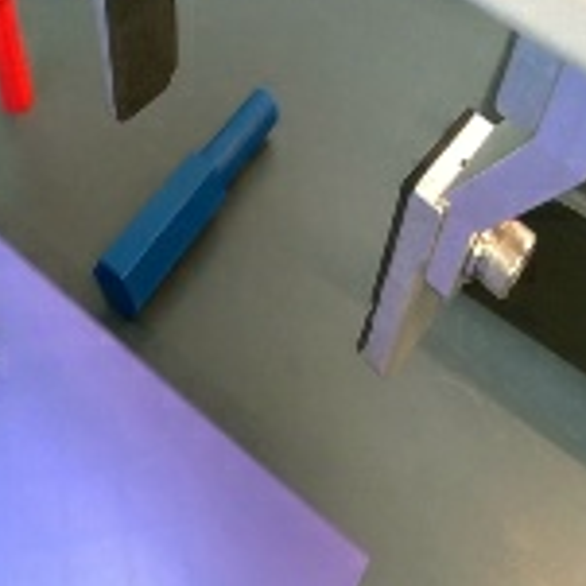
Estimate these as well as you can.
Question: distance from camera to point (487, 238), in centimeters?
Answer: roughly 11.7 centimeters

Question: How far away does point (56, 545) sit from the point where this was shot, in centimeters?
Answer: roughly 13.1 centimeters

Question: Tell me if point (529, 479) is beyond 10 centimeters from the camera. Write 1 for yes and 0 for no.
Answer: 1

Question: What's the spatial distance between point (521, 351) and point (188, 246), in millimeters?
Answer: roughly 132 millimeters

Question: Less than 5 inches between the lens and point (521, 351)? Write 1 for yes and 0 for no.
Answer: 0

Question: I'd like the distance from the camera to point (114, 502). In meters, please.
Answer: roughly 0.138 meters

